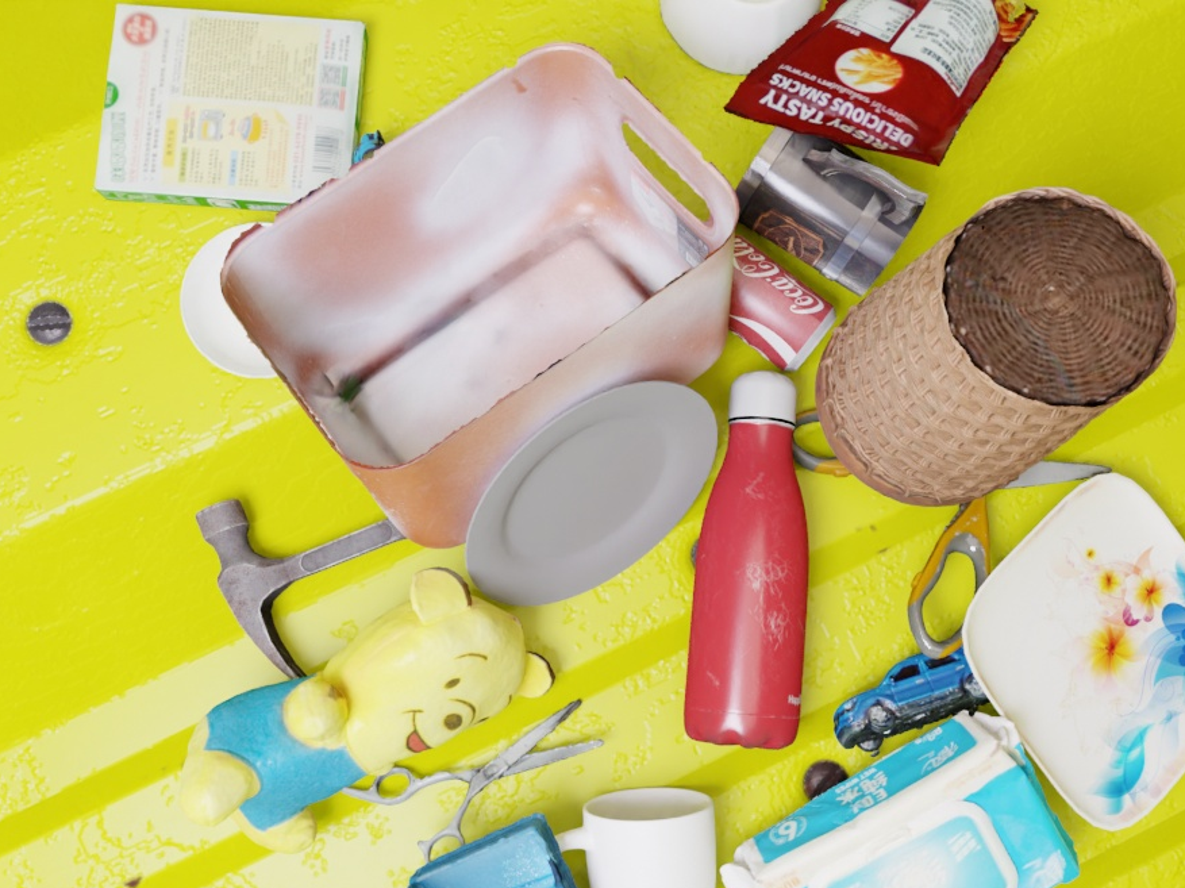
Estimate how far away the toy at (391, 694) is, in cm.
74.4
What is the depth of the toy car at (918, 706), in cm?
80.0
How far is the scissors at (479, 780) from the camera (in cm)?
79.6
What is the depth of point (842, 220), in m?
0.759
